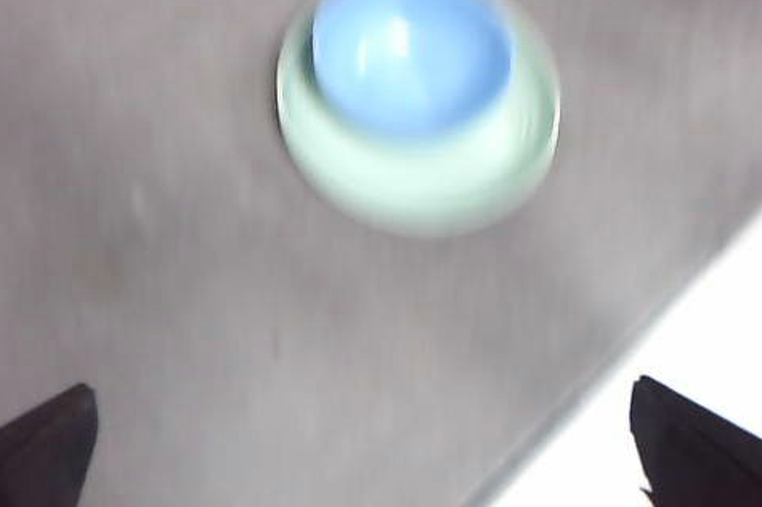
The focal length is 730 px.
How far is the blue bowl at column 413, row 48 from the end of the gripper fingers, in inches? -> 17.7 inches
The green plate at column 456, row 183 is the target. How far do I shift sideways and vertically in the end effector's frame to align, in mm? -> right 62 millimeters, then down 79 millimeters
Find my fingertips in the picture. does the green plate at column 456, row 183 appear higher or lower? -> higher
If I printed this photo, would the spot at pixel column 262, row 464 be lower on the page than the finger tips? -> yes
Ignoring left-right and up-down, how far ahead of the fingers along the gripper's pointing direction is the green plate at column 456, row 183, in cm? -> 38.1 centimeters
